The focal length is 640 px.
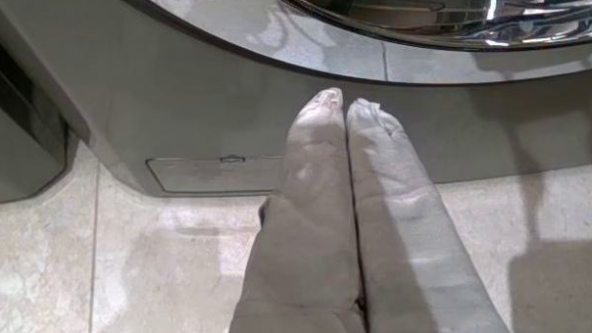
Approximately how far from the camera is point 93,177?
28.85 inches

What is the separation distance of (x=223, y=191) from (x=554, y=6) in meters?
0.406

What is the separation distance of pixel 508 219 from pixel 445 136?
199 millimetres

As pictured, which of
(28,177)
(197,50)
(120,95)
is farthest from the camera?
(28,177)

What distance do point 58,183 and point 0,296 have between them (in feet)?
0.448

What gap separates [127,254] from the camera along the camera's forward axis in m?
0.708

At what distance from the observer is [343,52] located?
0.383m

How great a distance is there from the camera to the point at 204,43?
1.256 feet

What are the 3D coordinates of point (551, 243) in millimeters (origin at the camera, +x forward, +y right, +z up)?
(713, 282, -85)

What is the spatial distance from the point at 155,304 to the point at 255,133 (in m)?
0.268

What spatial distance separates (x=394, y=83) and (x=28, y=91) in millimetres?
358

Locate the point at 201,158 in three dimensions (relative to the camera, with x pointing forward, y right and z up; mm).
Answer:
(581, -86, 8)

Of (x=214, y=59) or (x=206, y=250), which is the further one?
(x=206, y=250)

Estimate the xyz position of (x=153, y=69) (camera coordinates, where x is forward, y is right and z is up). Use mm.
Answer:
(412, -92, 63)

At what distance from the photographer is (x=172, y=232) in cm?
71.7

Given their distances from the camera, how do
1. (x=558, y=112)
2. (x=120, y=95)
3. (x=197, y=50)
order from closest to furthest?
(x=197, y=50), (x=120, y=95), (x=558, y=112)

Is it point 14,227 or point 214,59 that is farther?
point 14,227

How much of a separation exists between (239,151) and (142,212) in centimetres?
20.9

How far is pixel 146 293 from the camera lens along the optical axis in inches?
27.37

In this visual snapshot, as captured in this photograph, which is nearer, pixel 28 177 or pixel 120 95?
pixel 120 95

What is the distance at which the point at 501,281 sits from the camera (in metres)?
0.701

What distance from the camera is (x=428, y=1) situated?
36.5 centimetres

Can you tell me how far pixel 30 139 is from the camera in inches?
24.24
